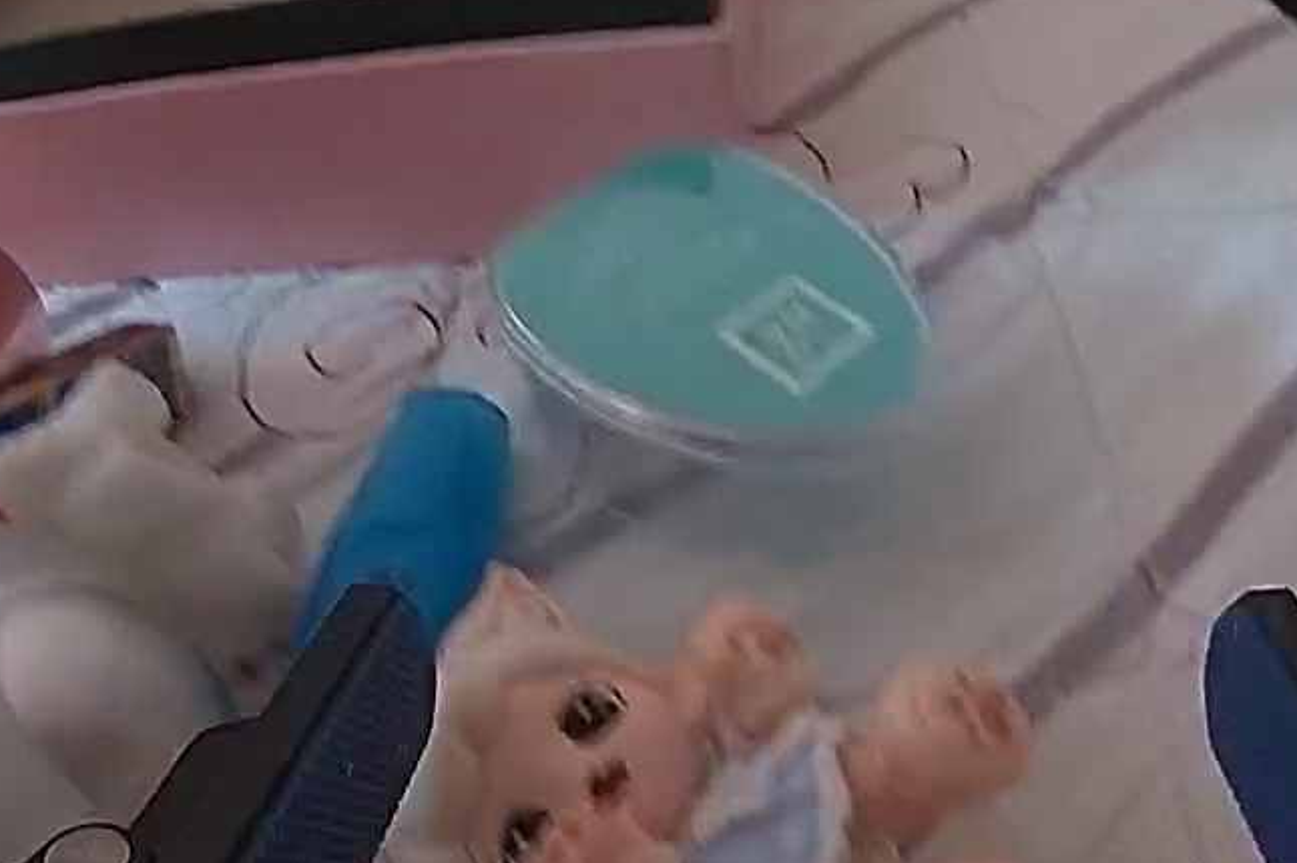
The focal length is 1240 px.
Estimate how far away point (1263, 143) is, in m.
0.246
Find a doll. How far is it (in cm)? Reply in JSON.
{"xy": [607, 821], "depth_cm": 11.6}
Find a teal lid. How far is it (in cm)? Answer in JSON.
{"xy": [707, 304], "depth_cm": 17.4}
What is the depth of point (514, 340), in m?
0.175
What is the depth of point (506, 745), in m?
0.122
